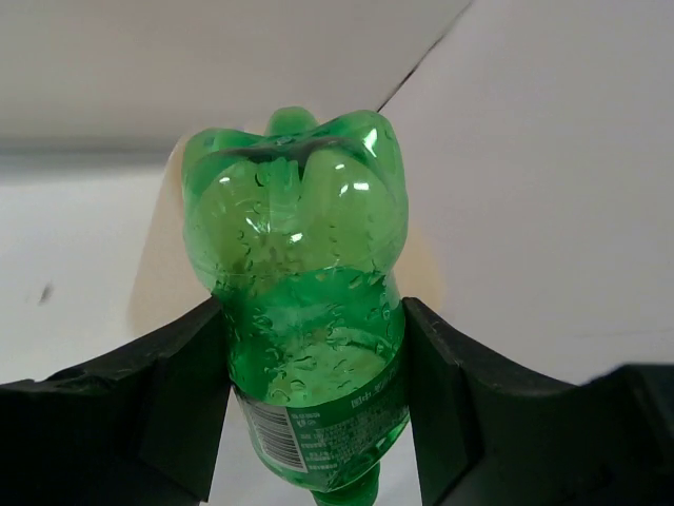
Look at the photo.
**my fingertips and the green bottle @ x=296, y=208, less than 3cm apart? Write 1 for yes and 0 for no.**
0

